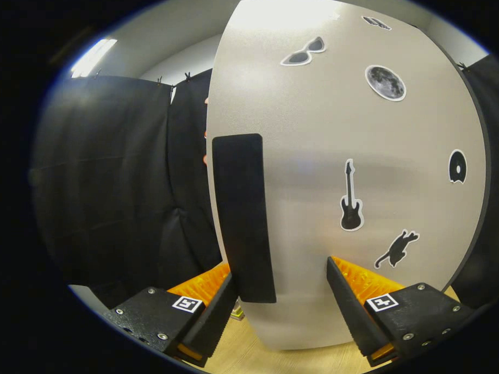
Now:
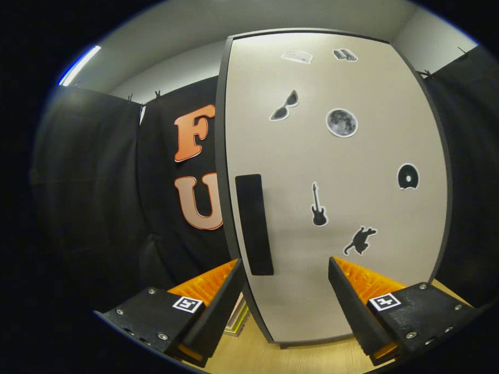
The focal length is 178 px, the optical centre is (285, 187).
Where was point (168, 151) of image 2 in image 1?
[198, 128]
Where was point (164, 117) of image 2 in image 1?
[195, 97]
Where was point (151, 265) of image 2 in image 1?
[173, 240]
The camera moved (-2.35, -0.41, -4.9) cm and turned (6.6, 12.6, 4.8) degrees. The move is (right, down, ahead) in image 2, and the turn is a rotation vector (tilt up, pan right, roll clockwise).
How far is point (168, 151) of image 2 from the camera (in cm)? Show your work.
In image 1: (198, 128)
Lens distortion: too large to triangulate
Depth by eye ≈ 63.0 cm
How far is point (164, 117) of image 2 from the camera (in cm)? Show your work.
In image 1: (195, 97)
Lens distortion: too large to triangulate
Depth by eye ≈ 63.1 cm
